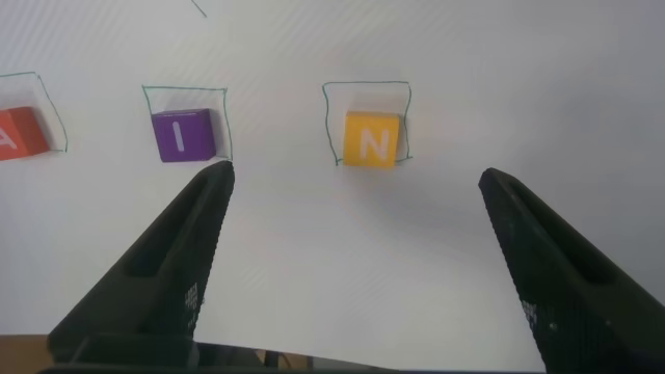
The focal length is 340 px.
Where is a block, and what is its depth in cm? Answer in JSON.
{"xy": [372, 128], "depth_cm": 18.7}
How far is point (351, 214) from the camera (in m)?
0.223
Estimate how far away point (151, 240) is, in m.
0.085
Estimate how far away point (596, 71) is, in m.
0.181
